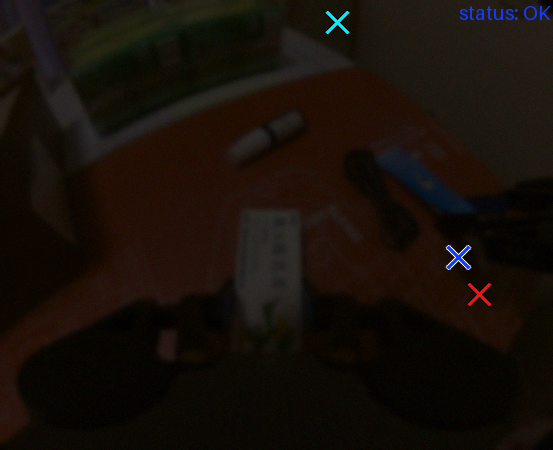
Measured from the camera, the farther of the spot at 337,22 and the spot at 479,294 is the spot at 337,22.
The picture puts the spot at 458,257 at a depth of 18.1 cm.
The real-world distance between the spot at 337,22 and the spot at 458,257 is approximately 82.5 cm.
